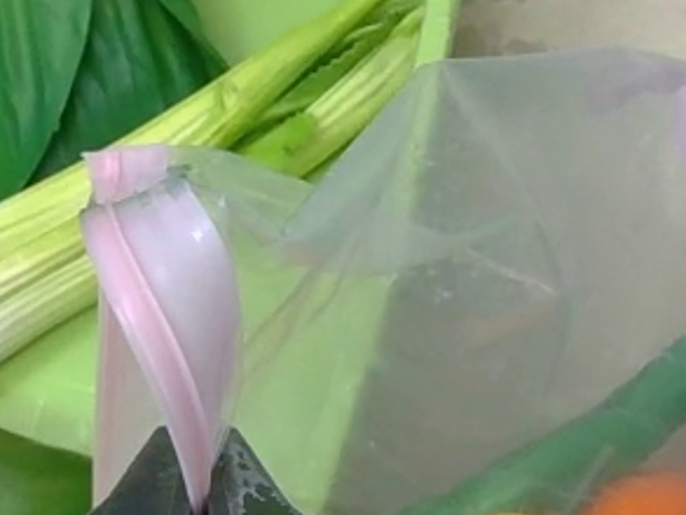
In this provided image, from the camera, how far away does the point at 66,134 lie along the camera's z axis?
369mm

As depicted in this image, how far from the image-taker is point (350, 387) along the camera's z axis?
0.894ft

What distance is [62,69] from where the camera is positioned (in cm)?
36.0

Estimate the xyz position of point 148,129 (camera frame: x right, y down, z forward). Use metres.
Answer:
(-0.071, -0.046, 0.361)

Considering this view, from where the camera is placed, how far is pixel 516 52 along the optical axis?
38.8cm

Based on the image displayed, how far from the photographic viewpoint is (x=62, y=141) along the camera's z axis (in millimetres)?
370

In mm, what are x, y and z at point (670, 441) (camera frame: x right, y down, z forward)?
(79, 45, 265)

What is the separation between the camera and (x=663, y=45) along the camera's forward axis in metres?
0.38

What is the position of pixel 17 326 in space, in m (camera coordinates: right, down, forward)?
(-0.119, 0.025, 0.361)

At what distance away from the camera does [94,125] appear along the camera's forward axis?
0.37 meters

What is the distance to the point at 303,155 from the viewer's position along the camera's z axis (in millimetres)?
364

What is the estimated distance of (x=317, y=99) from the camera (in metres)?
0.37
